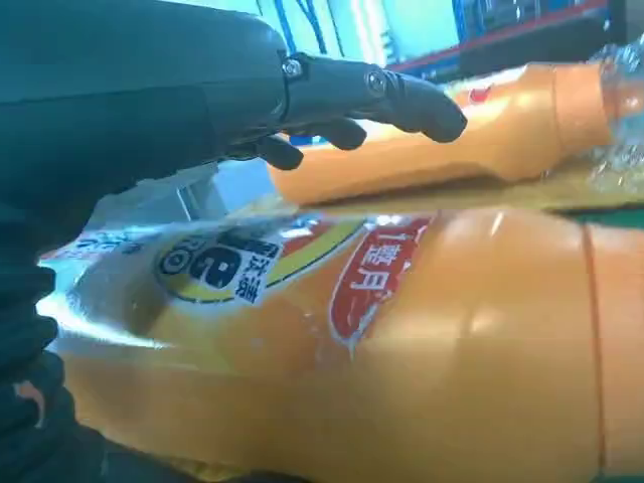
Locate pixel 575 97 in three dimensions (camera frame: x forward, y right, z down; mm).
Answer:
(247, 150, -86)

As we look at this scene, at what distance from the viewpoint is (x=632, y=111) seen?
0.787ft

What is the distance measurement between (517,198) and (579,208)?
0.039 meters

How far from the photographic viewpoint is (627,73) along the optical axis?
240 mm

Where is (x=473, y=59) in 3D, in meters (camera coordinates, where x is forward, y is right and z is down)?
(0.729, 0.260, -0.312)

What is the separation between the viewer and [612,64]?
0.245m

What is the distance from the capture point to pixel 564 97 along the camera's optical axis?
0.250 meters

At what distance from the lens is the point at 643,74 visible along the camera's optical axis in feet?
0.770

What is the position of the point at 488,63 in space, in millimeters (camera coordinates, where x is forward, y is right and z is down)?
(714, 281, -299)

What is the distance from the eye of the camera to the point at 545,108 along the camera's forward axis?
254mm

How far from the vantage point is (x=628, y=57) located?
23.9cm

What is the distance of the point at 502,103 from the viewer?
26.6 centimetres

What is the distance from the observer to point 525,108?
25.9 centimetres
